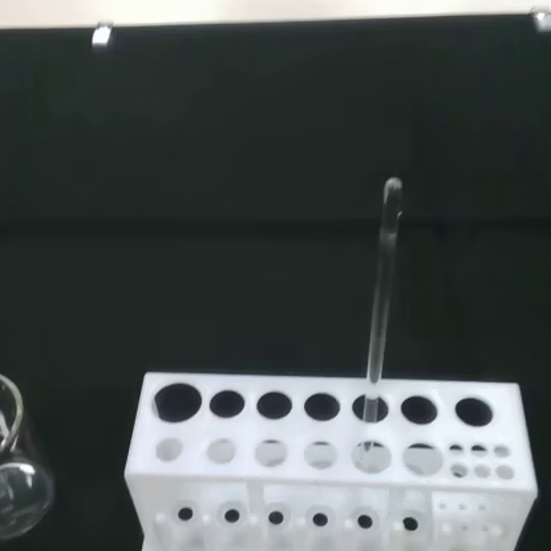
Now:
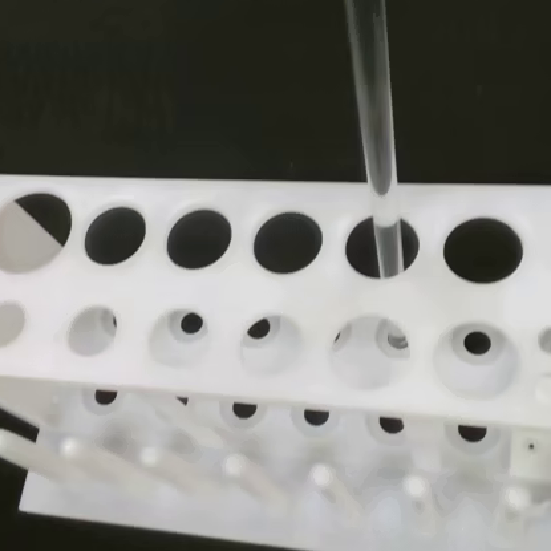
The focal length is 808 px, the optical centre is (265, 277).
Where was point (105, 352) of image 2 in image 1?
[231, 461]
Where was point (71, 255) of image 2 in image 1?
[203, 413]
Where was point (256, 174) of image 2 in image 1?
hidden
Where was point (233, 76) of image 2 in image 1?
[247, 326]
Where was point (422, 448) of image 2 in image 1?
[384, 535]
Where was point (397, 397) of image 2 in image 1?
[388, 476]
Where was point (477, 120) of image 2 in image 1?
[394, 356]
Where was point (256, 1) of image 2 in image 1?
[257, 284]
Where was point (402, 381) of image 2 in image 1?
[389, 469]
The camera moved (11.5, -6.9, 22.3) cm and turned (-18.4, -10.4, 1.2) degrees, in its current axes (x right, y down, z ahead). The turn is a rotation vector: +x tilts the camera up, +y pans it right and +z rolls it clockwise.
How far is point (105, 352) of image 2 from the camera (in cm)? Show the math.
In image 1: (231, 461)
Lens distortion: small
Corrected for the turn = (231, 461) rotated by (18.4, 10.4, -1.2) degrees = (380, 197)
Disparity in x = 380 - 105 = 275 px
Pixels from centre = 380 - 265 = 115 px
Depth = (focal length · move right - pixels from centre · move ahead) / disparity = (808 · 11.5 - 115 · 22.3) / 275 = (9292 - 2564.5) / 275 = 6727.5 / 275 = 24.5 cm
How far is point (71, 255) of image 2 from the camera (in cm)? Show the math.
In image 1: (203, 413)
Lens distortion: small
Corrected for the turn = (203, 413) rotated by (18.4, 10.4, -1.2) degrees = (351, 150)
Disparity in x = 351 - 71 = 280 px
Pixels from centre = 351 - 265 = 86 px
Depth = (focal length · move right - pixels from centre · move ahead) / disparity = (808 · 11.5 - 86 · 22.3) / 280 = (9292 - 1917.8) / 280 = 7374.2 / 280 = 26.3 cm
